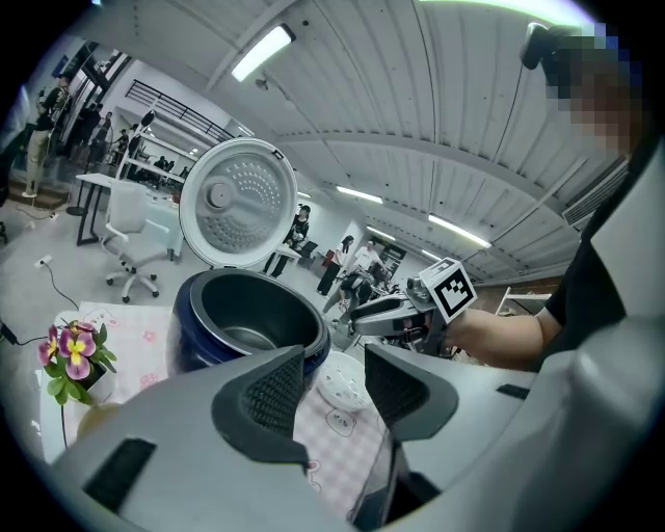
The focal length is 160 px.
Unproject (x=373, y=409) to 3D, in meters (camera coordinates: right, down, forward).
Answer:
(0.132, 0.445, 0.390)

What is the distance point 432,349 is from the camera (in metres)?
0.207

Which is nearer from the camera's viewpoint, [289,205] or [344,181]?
[289,205]

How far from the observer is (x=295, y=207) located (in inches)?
15.54

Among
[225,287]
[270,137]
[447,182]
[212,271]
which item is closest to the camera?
[212,271]

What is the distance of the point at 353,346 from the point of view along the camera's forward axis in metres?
2.225

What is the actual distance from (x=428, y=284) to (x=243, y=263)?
366mm

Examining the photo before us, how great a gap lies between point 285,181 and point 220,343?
0.345 meters

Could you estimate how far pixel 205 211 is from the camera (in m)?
0.222

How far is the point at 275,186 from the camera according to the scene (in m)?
0.325

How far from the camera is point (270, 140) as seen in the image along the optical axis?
9.332 feet

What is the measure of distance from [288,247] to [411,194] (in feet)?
8.818

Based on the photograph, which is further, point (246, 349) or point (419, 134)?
point (419, 134)

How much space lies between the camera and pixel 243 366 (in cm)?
6.0

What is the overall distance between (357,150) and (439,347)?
10.320ft

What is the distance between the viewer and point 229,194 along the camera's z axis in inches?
9.42

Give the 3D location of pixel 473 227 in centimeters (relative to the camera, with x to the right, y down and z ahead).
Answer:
(287.9, -86.3, 251.3)

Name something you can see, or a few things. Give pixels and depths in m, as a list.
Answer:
- rice cooker (190, 333): 0.134 m
- steamer tray (341, 382): 0.456 m
